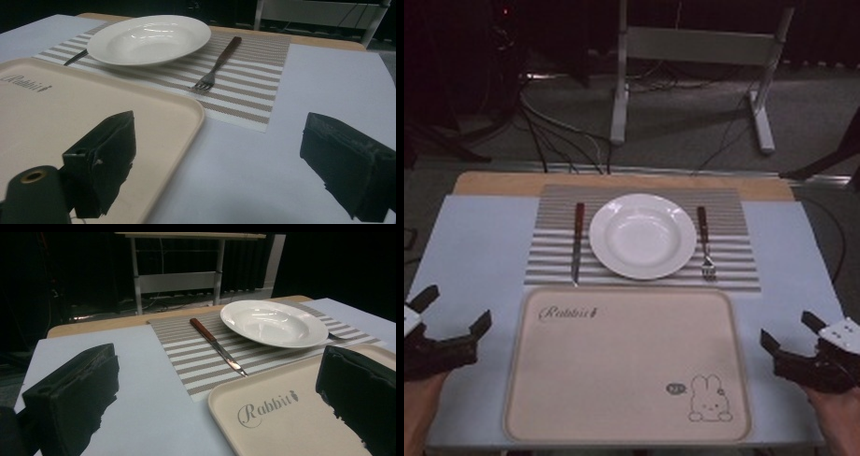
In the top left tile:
**How far off is the surface at (304, 175) from the fork near (218, 65) (centimeters)? Round it.**
That's roughly 21 centimeters.

**what is distance of the surface at (180, 146) to the camera
Report lengths in centimeters. Round it.**
Depth: 21 centimeters.

**Please tell me the depth of the fork near (218, 65) as seen from the camera. Report lengths in centimeters. Round it.**
Maybe 33 centimeters.

**How far is it from the surface at (142, 159) over to the surface at (97, 163) (centimeters)? Round it.**
Just about 14 centimeters.

**From where this photo was taken, how far away is the surface at (304, 175) (centimeters)? Round it.**
Somewhere near 18 centimeters.

**Under 11 centimeters from the camera, the surface at (275, 132)? Return a boolean.**
False

**The surface at (379, 155) is how far from the camera (centimeters)? Round it.**
The camera is 6 centimeters from the surface at (379, 155).

**the depth at the surface at (142, 159) (centimeters)? Round it.**
Its depth is about 20 centimeters.

